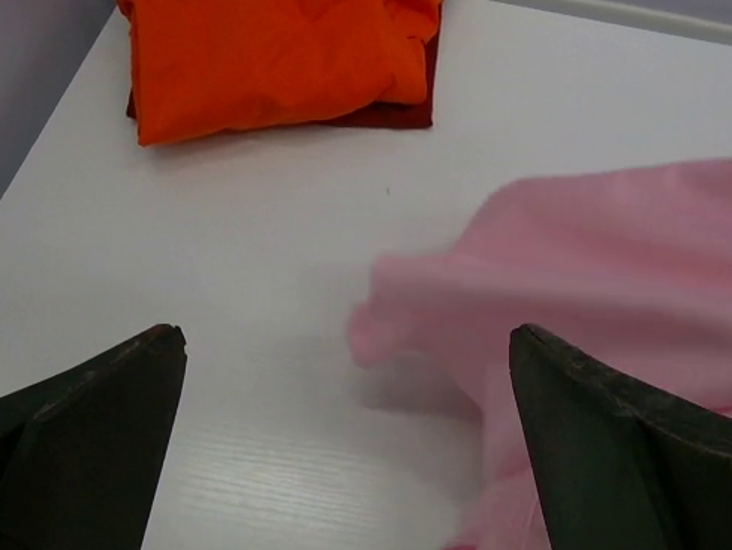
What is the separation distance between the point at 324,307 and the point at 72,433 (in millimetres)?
306

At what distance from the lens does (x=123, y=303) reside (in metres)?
0.40

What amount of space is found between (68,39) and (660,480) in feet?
1.89

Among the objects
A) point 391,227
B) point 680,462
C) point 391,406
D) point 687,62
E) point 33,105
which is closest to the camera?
point 680,462

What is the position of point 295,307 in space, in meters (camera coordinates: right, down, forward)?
(-0.048, 0.022, 0.401)

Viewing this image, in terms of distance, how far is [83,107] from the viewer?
0.47m

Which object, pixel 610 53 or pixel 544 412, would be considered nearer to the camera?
pixel 544 412

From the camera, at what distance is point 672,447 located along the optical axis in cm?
7.3

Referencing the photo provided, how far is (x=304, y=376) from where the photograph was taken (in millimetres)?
379

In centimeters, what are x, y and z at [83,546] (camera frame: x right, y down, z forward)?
(-4.8, 4.6, 9.9)

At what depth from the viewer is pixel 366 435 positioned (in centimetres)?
36.3

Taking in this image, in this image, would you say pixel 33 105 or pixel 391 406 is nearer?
pixel 391 406

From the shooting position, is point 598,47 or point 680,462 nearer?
point 680,462

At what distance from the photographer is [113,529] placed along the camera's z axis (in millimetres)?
110

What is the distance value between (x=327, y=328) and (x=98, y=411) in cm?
29.1

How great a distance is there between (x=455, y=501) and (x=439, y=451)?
0.03m

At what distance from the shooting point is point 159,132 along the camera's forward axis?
41.9 cm

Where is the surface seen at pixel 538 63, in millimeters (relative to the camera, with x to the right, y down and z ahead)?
(154, -189, 521)

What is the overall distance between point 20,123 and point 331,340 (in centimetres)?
31.6

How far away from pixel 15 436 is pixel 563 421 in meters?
0.09

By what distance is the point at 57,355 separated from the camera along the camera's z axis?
378 millimetres

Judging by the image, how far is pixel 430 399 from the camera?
14.77 inches

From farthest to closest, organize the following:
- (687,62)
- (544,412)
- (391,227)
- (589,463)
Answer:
(687,62), (391,227), (544,412), (589,463)
